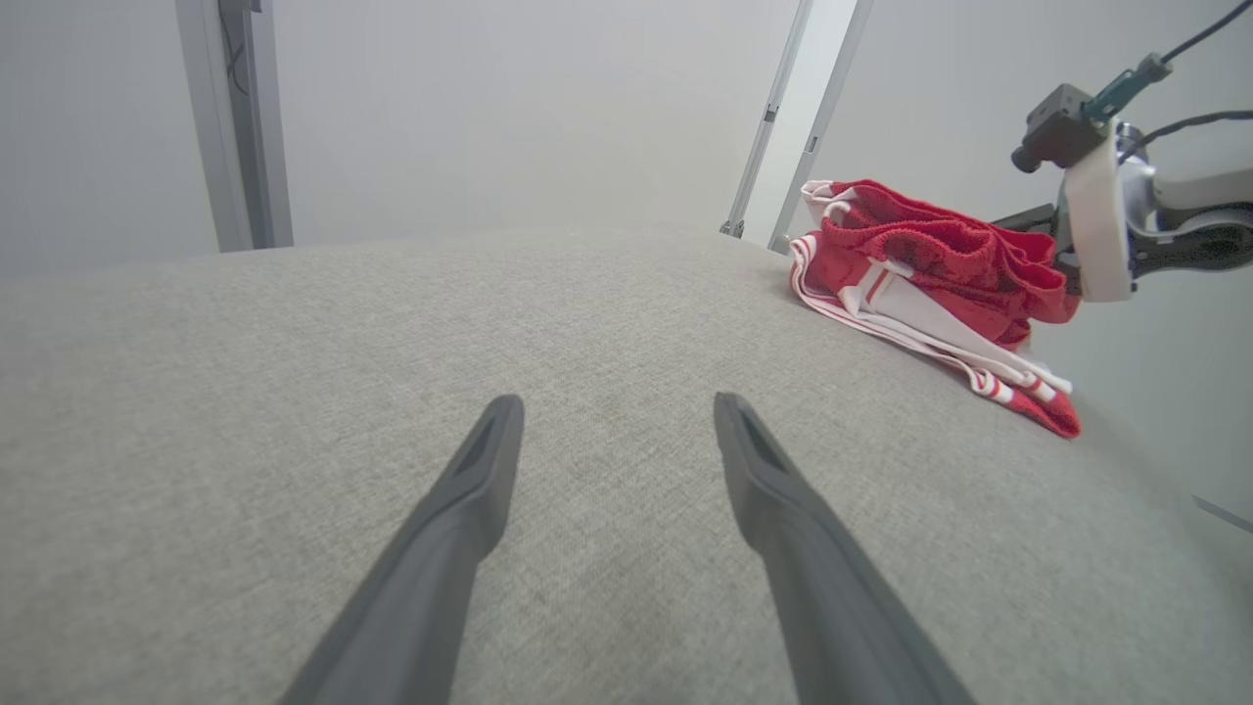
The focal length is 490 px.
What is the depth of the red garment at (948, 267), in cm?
27.9
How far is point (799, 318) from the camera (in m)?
0.295
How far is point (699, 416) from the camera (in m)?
0.178
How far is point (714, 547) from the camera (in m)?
0.128
